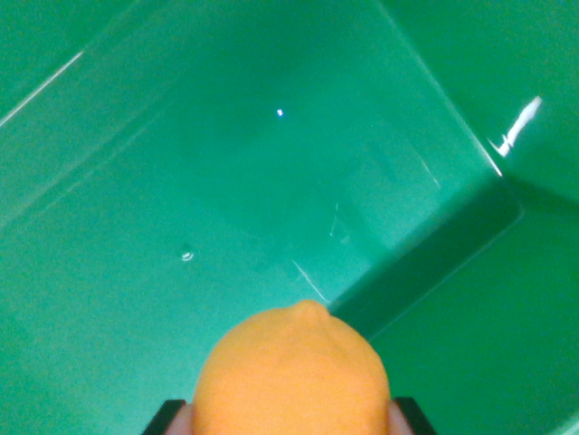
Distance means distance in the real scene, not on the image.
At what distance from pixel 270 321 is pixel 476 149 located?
0.227 meters

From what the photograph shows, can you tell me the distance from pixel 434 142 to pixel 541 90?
0.260 feet

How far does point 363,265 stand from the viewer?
1.091ft

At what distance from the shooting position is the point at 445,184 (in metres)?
0.327

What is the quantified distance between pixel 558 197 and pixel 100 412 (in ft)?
0.949

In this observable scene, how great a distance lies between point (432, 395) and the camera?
0.932 feet

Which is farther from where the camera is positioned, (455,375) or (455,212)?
(455,212)

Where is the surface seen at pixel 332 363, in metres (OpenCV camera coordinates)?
(0.009, 0.033, 0.129)

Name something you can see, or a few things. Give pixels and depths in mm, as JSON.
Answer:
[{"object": "glossy green plastic bin", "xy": [271, 180], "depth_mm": 315}]

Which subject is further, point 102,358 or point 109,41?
point 102,358

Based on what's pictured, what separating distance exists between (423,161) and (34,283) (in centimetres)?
23.2

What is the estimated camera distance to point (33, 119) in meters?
0.294

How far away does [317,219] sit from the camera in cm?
32.3

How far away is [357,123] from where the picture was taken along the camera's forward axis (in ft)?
1.029

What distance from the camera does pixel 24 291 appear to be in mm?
314

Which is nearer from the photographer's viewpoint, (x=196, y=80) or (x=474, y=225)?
(x=196, y=80)

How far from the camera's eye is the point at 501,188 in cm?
33.1

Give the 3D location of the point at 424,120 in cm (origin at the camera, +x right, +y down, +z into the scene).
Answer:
(7.5, -5.9, 31.8)
